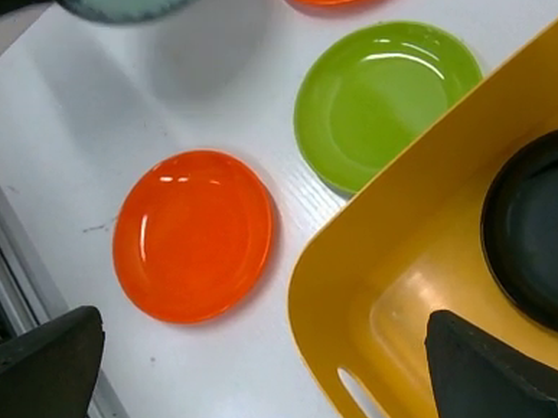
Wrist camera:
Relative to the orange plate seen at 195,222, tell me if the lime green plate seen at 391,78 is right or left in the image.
right
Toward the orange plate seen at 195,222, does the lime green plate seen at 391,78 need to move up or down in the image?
down
